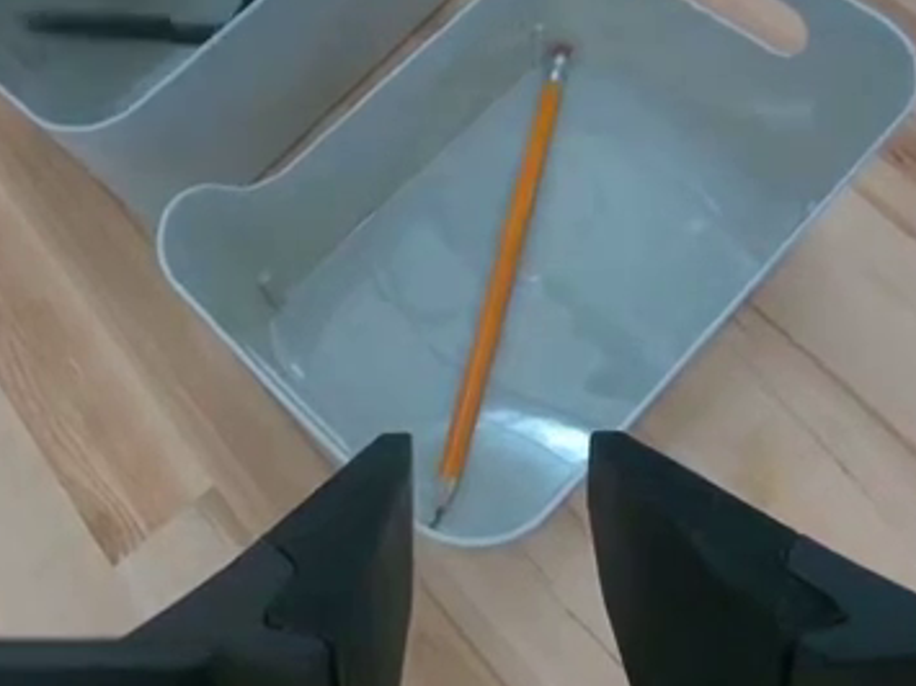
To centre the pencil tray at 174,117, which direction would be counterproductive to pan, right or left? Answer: Right.
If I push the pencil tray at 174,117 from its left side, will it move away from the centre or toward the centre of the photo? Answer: Toward the centre.
